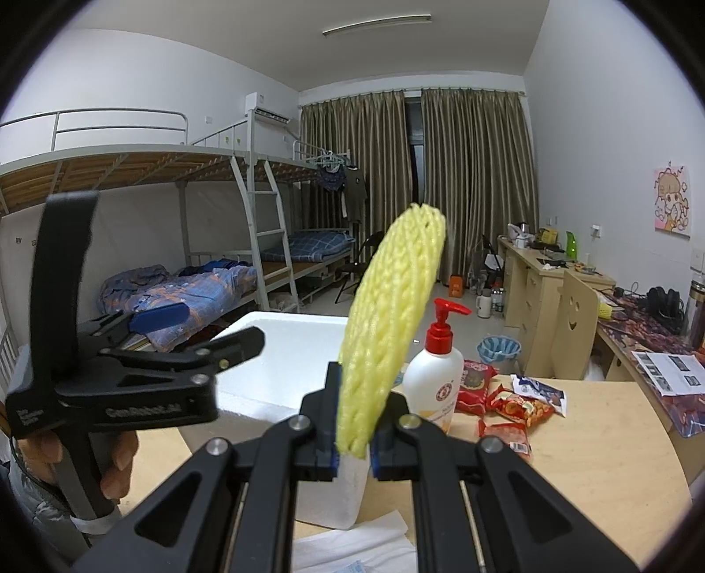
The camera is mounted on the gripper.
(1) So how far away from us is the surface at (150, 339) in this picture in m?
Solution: 1.09
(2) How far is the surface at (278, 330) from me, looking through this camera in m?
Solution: 0.31
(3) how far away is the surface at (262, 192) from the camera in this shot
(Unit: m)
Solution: 1.74
